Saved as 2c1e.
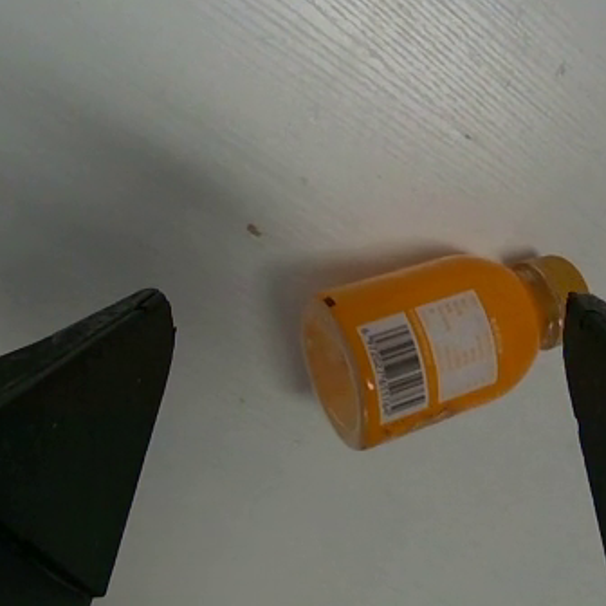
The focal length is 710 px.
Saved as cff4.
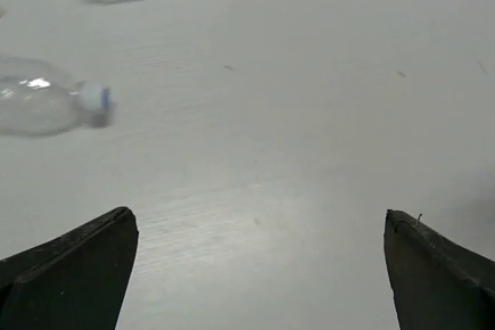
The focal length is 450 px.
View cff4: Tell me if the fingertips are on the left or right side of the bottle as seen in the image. right
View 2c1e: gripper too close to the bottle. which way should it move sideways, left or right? left
